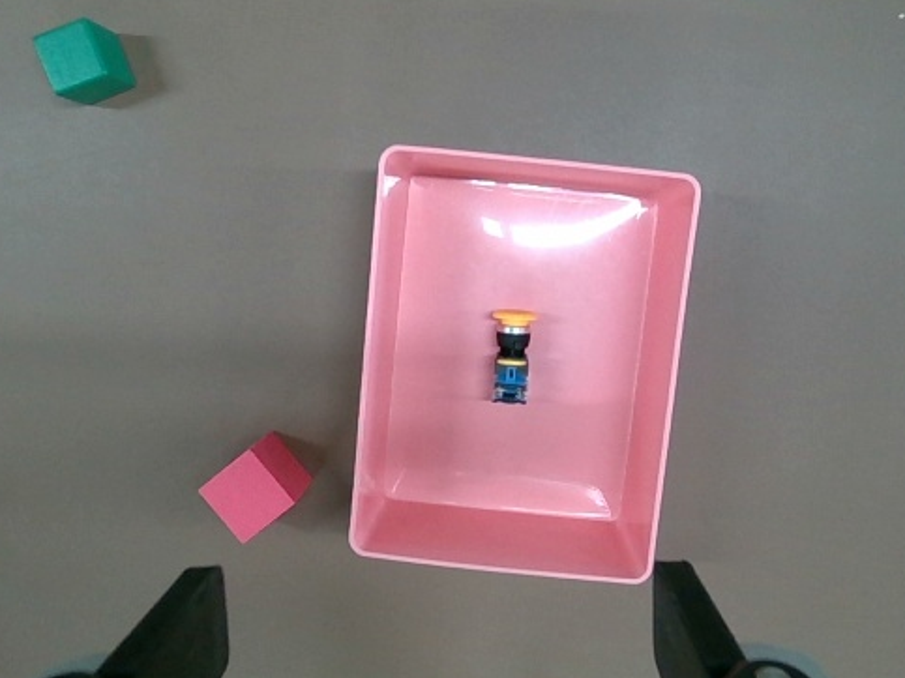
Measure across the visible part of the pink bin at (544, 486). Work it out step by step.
Actual size ~ 24.4 cm
Opposite edges: (367, 349), (674, 380)
Size in pixels = sqrt((674 - 367)**2 + (380 - 349)**2) = 309 px
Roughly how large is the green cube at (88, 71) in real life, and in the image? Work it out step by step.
Actual size ~ 6.5 cm
Opposite edges: (69, 22), (100, 100)
Size in pixels = sqrt((100 - 69)**2 + (100 - 22)**2) = 84 px
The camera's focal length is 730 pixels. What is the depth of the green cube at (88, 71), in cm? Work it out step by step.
Distance from the camera = focal length * actual size / size in pixels = 730 * 6.5 / 84 = 56.5 cm
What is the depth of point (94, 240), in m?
0.652
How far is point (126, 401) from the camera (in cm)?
66.7
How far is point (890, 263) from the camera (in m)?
0.635
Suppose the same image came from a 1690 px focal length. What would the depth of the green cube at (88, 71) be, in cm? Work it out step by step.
Distance from the camera = focal length * actual size / size in pixels = 1690 * 6.5 / 84 = 130.8 cm
